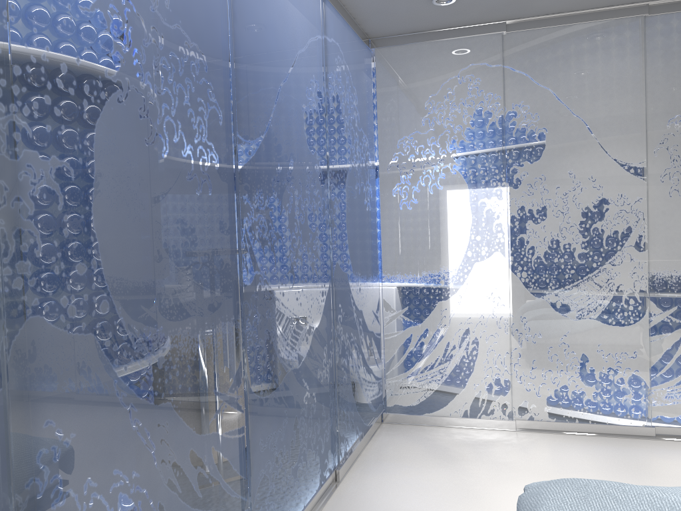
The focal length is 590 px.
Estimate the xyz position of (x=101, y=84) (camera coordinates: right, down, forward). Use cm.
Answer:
(-63, -45, 154)

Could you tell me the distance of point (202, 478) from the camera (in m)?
1.98

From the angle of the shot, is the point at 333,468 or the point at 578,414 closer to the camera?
the point at 333,468

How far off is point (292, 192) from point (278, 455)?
117 cm

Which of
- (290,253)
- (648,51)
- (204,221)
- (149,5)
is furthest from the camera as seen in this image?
(648,51)

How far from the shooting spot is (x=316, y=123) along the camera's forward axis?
3119 mm

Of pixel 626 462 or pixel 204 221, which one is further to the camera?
pixel 626 462

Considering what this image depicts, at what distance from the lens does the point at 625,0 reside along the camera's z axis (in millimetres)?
3621

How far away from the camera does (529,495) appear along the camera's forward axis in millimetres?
2026

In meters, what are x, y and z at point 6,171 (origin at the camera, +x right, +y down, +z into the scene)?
(-0.71, -0.18, 1.25)

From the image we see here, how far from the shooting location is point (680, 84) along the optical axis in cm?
367

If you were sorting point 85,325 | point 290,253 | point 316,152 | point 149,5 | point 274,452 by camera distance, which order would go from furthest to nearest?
point 316,152 → point 290,253 → point 274,452 → point 149,5 → point 85,325

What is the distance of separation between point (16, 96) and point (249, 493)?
1651mm

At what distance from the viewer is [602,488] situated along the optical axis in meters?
1.93

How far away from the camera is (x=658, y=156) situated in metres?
3.72

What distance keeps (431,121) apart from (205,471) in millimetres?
2870

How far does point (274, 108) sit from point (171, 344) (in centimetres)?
122

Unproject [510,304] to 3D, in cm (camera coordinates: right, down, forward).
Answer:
(115, 33, 400)

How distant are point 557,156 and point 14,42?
3.36 m

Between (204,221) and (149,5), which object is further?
(204,221)

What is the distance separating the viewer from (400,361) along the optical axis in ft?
13.8

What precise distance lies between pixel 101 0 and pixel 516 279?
315cm

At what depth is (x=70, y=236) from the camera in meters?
1.42
